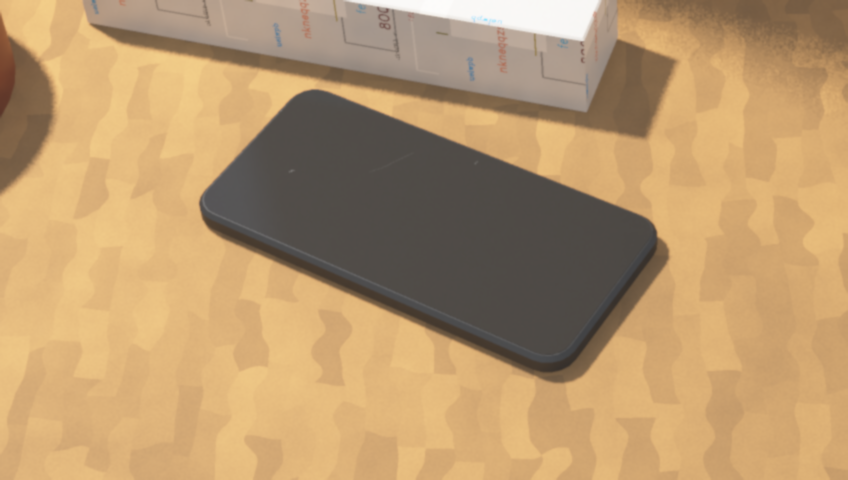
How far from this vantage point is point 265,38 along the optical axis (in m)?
0.822

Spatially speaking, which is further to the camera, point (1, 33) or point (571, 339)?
point (1, 33)

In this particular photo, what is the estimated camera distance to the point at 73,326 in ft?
2.445

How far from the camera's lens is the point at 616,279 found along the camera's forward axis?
729 mm

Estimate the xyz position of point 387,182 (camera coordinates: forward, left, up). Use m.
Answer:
(0.768, 0.013, 0.020)

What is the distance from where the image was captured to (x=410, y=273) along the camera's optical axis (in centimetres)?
73.8

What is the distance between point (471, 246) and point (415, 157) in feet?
0.157

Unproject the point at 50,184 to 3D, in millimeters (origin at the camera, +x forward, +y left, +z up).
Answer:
(792, 134, 20)

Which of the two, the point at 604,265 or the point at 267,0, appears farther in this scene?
the point at 267,0

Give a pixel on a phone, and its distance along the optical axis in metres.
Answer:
(432, 228), 0.751 metres

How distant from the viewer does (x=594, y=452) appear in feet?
2.269

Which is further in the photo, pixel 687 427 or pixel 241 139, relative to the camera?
pixel 241 139

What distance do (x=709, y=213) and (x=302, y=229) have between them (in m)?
0.140

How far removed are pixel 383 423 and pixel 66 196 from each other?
0.159 m

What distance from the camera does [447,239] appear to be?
0.747m

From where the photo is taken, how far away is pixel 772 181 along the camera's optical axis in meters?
0.764

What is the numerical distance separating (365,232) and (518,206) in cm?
5.3

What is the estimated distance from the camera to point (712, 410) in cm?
69.9
